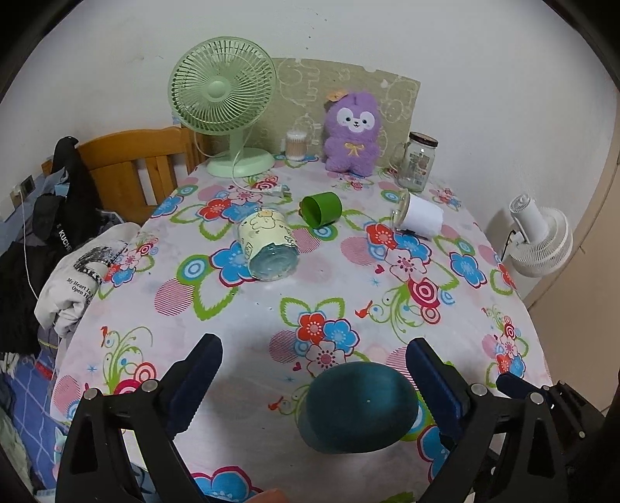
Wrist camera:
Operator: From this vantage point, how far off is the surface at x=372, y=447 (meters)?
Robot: 0.095
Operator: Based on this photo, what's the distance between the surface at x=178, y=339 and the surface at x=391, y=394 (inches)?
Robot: 8.8
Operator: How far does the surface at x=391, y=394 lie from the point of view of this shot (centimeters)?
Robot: 10.8
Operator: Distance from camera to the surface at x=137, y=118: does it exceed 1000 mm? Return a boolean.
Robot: false
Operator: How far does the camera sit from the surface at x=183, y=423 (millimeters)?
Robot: 65
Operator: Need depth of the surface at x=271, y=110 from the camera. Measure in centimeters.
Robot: 52.5
